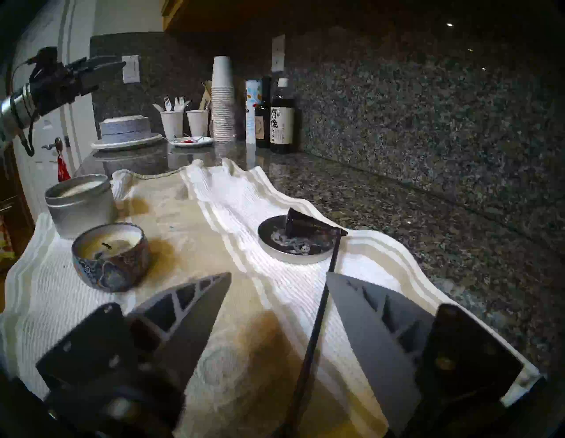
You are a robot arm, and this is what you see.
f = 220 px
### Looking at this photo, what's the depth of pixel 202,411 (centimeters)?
9.2

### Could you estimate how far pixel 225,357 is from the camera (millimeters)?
118

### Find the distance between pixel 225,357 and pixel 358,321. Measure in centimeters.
8.3

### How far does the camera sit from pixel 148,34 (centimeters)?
71.1

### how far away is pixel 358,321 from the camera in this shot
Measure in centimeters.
8.2

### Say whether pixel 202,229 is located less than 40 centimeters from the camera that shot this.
yes

